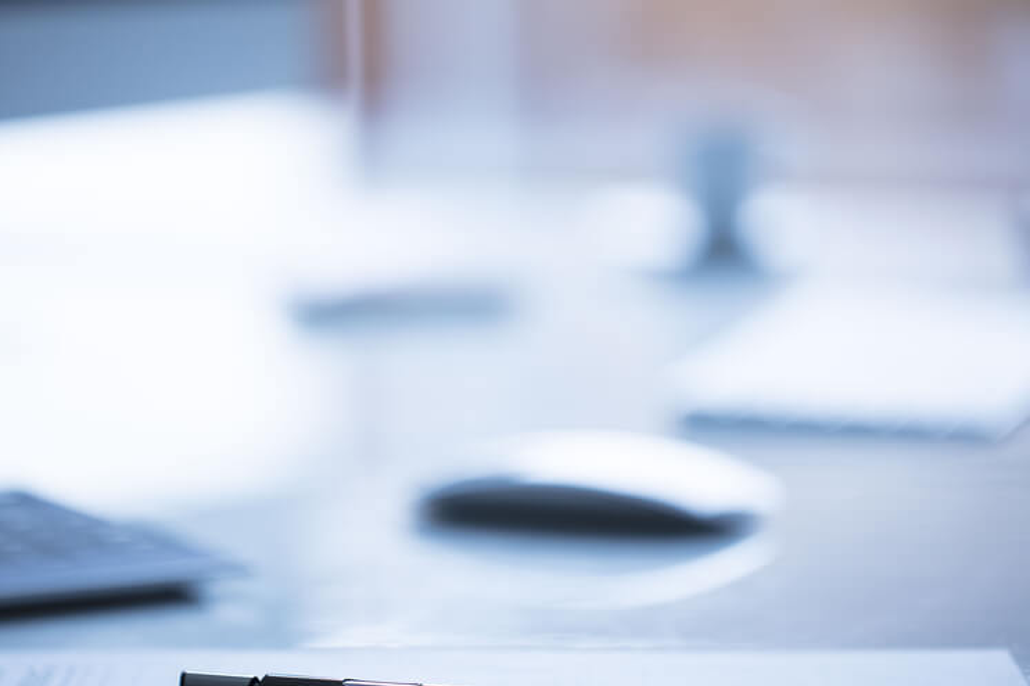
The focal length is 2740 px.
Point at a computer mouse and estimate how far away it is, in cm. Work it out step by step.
Location: (605, 484)
Edges: (433, 487), (779, 487)
Size in pixels = 779 - 433 = 346 px
True size ~ 10.7 cm
Depth = focal length * true size / size in pixels = 2740 * 10.7 / 346 = 84.7 cm
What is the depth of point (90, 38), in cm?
94.4
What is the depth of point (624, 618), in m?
0.732
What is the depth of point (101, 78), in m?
0.940
